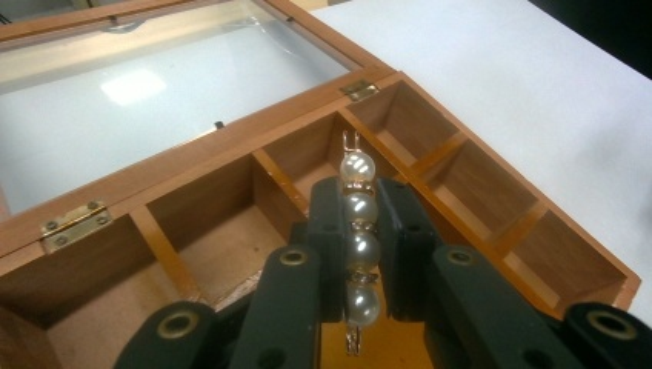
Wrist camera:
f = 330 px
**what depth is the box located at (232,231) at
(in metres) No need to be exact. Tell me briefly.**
0.20 metres.

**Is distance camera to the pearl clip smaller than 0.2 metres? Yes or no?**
yes

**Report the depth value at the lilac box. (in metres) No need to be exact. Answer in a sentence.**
This photo doesn't show any lilac box.

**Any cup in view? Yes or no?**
no

